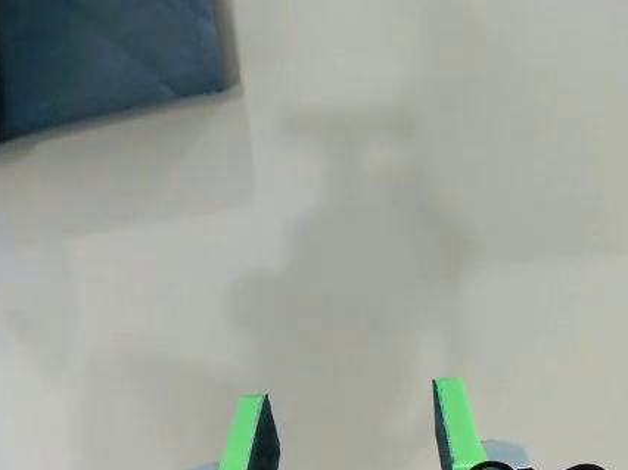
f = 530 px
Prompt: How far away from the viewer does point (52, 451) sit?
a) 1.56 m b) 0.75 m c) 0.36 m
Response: c

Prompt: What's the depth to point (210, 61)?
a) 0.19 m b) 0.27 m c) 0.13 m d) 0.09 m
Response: b

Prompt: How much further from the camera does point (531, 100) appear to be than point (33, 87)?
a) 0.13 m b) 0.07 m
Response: b

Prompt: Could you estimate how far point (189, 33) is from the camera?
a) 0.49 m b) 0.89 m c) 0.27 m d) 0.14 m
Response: c

